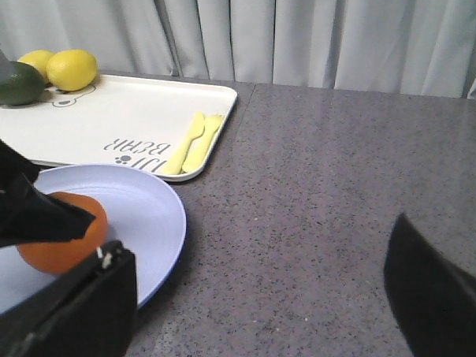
The lateral correction needed for the plate at pixel [146, 214] is to the left.
Right now, the orange at pixel [55, 258] is 27 centimeters from the gripper tips.
The remaining forward travel before the fingers are even with the yellow knife at pixel [172, 167] is 35 centimeters.
In this image, the yellow knife at pixel [172, 167] sits on the gripper's left.
Along the tool axis, the plate at pixel [146, 214] sits beyond the tool tip by 26 centimeters.
